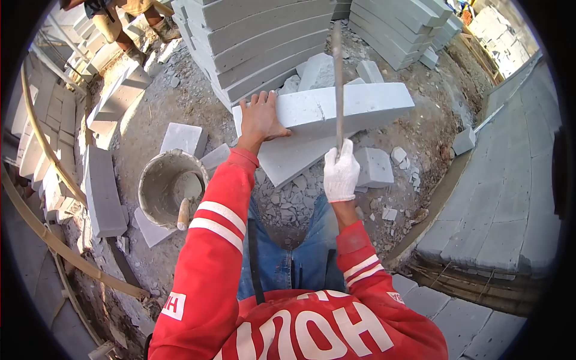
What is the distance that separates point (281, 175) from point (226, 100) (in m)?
0.446

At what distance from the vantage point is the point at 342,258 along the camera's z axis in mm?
399

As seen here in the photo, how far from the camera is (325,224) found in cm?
57.9

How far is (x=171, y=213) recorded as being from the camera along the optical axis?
0.617 metres

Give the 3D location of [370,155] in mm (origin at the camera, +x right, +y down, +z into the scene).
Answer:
(382, -74, 754)

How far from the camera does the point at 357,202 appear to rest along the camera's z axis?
2.842 feet

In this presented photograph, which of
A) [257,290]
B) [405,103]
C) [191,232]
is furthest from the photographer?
[405,103]

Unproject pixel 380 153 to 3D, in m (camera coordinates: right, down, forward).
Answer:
(0.454, -0.089, 0.788)

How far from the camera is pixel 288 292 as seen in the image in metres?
0.445

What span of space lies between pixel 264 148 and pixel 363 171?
1.412ft

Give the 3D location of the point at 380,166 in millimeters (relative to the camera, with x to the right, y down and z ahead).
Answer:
(444, -29, 768)

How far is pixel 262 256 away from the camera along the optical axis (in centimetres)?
50.4

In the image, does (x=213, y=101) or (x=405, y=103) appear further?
(x=213, y=101)

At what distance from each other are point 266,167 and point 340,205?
33.0 centimetres

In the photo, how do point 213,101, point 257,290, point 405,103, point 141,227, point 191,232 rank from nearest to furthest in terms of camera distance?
1. point 191,232
2. point 257,290
3. point 405,103
4. point 141,227
5. point 213,101

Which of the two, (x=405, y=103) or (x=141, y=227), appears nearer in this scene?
(x=405, y=103)

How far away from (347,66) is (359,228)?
3.507 ft

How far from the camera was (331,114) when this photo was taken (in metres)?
0.481

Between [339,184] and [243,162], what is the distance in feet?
0.703

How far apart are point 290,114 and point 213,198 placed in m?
0.302

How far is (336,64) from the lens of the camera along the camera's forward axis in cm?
33.4

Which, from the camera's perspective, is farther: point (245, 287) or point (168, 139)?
point (168, 139)

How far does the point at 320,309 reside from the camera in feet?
0.860
